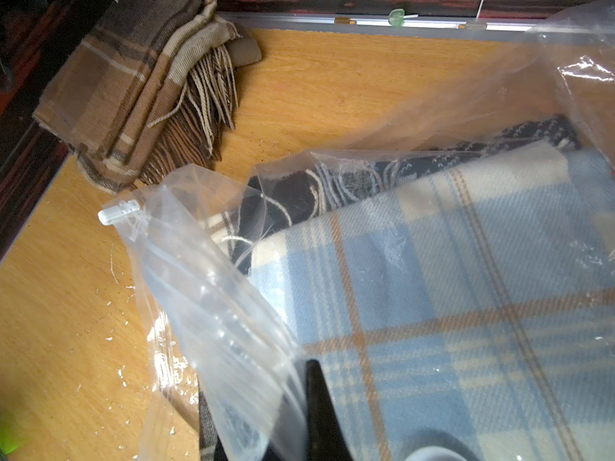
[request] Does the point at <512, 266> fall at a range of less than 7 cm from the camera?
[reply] No.
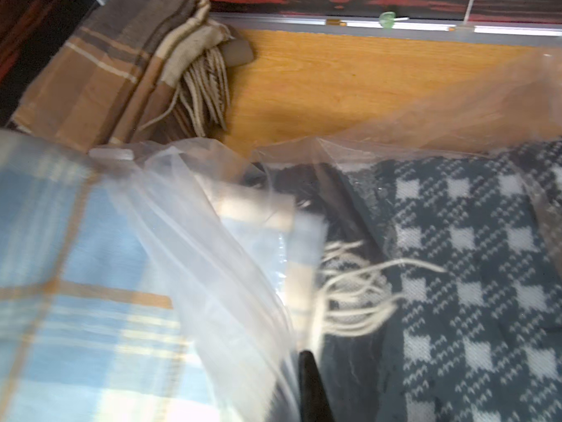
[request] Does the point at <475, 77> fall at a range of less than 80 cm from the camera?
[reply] Yes.
